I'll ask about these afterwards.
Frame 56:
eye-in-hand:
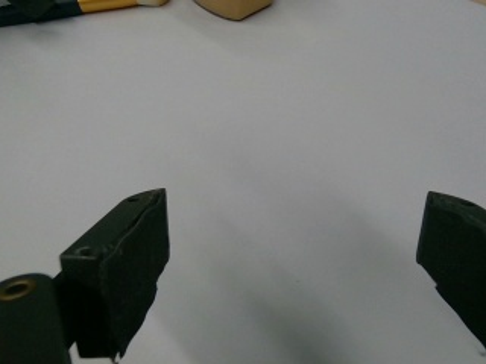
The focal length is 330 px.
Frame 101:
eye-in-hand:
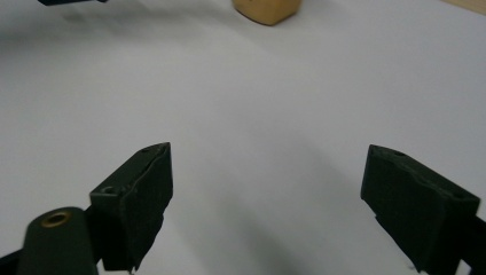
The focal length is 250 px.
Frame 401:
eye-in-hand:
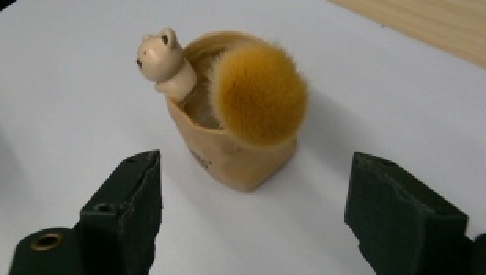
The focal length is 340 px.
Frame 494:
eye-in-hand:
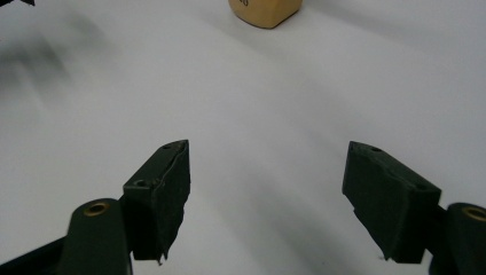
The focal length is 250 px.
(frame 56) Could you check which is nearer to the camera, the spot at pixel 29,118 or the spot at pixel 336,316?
the spot at pixel 336,316
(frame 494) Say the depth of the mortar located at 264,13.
25 centimeters
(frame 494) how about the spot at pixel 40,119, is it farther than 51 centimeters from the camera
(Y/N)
N
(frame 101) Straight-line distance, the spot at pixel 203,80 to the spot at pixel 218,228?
13 centimeters
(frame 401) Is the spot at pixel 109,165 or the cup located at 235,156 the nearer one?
the cup located at 235,156
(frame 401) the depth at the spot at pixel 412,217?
7 centimeters
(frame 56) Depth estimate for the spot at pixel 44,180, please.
20 centimeters
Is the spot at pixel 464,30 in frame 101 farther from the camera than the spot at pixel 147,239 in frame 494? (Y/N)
Y
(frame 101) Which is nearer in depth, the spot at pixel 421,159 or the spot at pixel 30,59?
the spot at pixel 421,159
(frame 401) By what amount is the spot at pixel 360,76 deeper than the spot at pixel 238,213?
4 centimeters
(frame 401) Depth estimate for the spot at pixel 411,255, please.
7 centimeters
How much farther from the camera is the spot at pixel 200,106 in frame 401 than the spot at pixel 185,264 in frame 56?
4 centimeters
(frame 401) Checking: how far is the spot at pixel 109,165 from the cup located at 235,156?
13 centimeters
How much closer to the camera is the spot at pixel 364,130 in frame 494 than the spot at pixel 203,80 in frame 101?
5 centimeters
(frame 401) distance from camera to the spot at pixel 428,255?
7 centimeters
